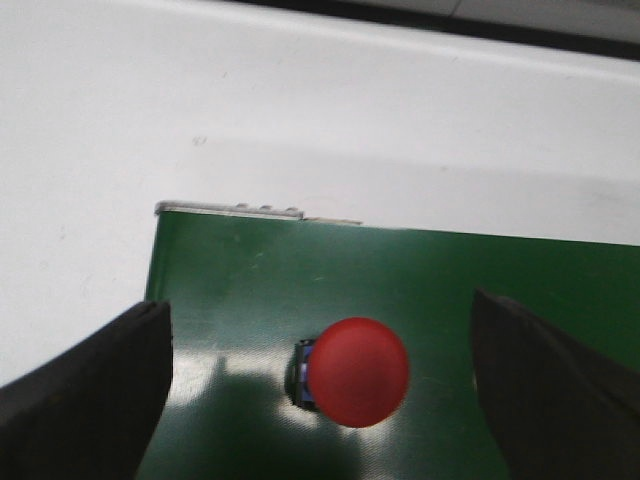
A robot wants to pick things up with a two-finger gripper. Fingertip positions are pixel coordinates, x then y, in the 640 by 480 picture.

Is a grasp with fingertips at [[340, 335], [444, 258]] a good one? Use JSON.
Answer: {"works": false, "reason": "finger_hits_object"}

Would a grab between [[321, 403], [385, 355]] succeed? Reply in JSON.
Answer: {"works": false, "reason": "too_narrow"}

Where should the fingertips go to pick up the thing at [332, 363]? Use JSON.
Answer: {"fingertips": [[345, 449], [351, 296]]}

